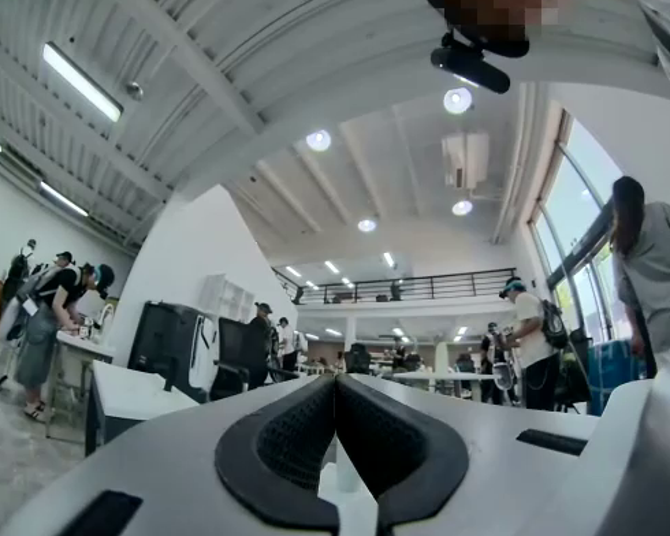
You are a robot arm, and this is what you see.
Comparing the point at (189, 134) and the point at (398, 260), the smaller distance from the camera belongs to the point at (189, 134).
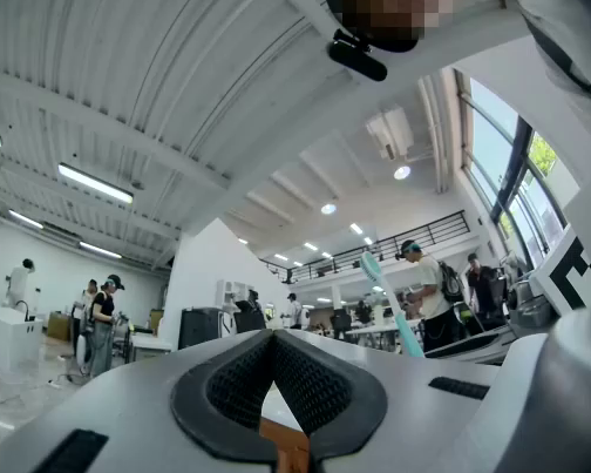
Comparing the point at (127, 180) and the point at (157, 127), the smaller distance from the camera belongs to the point at (157, 127).
